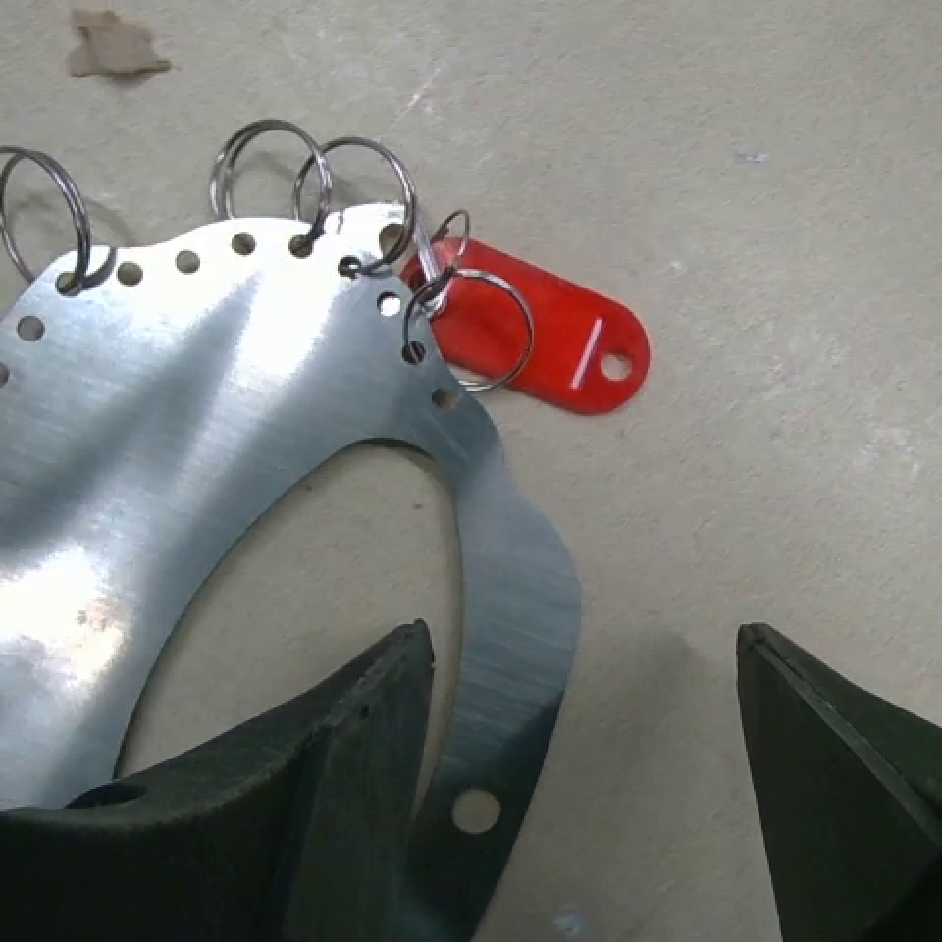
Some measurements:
- fingertips → the red-tagged key at <589, 358>: 2.4 in
